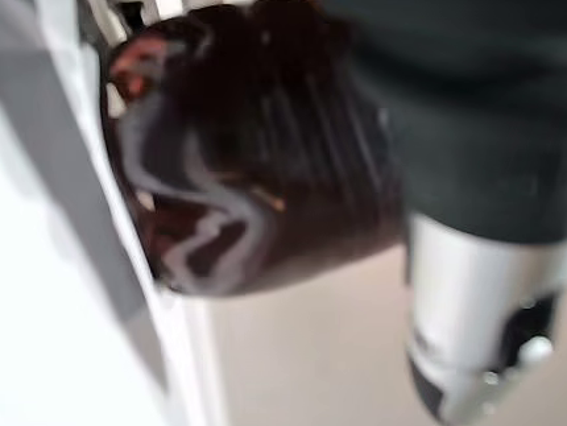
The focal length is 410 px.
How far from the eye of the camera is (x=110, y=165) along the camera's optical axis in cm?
10.6

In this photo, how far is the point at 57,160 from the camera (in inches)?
3.14

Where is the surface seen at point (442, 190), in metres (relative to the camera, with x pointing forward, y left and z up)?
(0.063, -0.024, 0.003)

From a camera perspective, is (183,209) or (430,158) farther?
(183,209)

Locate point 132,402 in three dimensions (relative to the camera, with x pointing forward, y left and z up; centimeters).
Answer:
(10.7, 3.9, -4.9)

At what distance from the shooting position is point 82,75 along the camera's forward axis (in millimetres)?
99

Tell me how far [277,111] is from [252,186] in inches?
0.78

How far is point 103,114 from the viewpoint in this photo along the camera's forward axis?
0.347 ft

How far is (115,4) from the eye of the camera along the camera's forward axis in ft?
0.38

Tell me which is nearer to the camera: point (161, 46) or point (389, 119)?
point (389, 119)

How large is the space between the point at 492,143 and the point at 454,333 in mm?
36

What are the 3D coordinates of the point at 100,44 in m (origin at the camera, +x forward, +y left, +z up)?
(0.116, 0.054, 0.050)

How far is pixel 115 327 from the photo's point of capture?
0.10 meters

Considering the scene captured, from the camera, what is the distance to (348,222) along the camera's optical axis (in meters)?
0.11

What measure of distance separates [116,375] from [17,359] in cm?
4.0

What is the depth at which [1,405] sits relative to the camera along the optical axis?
0.192 feet

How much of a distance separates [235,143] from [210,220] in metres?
0.02

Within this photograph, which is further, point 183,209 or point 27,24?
point 183,209

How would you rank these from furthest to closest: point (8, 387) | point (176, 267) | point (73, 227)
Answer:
point (176, 267) > point (73, 227) > point (8, 387)

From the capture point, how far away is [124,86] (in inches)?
4.16

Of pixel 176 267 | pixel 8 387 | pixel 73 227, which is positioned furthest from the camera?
pixel 176 267

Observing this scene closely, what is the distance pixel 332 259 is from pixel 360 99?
0.140ft

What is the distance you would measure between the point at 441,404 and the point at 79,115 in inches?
3.96
